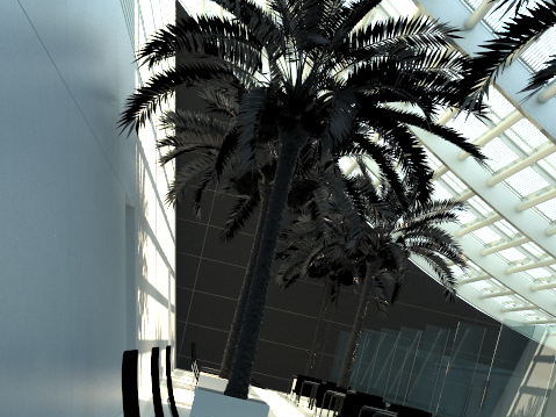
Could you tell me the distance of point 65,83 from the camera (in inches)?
369

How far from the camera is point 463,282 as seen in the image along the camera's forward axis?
37563 mm

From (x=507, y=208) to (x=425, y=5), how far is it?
7544 mm

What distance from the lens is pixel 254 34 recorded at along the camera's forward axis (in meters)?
13.3

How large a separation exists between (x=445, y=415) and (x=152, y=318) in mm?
7174

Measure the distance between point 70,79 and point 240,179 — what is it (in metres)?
9.89

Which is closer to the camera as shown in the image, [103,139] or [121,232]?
[103,139]

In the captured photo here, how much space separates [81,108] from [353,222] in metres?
9.37

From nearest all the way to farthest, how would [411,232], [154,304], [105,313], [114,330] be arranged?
[105,313]
[114,330]
[154,304]
[411,232]

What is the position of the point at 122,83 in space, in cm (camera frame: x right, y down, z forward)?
(-228, -177, 1549)

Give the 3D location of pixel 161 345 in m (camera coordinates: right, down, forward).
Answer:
(-3.07, 3.55, 26.84)

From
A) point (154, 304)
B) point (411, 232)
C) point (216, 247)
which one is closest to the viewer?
point (154, 304)

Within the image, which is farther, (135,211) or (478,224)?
(478,224)

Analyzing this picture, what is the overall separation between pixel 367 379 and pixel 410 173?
15.8 meters

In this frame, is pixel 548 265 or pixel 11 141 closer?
pixel 11 141

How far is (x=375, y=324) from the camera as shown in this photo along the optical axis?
38.5 meters

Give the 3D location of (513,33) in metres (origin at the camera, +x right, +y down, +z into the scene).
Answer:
(1.97, -1.41, 9.33)

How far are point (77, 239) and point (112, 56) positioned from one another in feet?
15.1

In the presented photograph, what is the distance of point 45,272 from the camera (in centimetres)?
792

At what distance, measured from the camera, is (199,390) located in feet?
42.5

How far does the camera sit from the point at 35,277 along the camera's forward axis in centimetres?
742

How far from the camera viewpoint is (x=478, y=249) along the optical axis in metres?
32.4

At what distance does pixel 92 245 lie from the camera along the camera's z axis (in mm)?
11133
